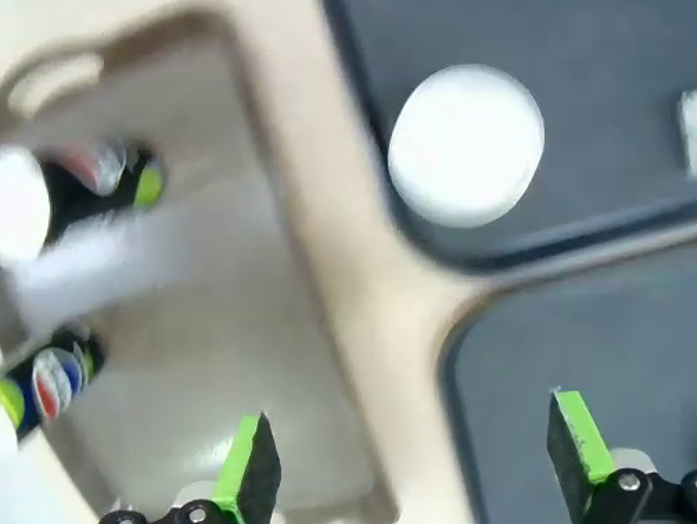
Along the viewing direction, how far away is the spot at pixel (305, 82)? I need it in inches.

Depth: 11.1 in.

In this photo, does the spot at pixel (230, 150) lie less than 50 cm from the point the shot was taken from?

Yes

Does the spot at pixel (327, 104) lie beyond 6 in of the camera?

Yes

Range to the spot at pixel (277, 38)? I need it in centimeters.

27.5 cm or so.

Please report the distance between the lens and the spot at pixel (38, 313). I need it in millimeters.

It's about 349 mm away.

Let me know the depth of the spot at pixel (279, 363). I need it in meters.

Roughly 0.333 m.

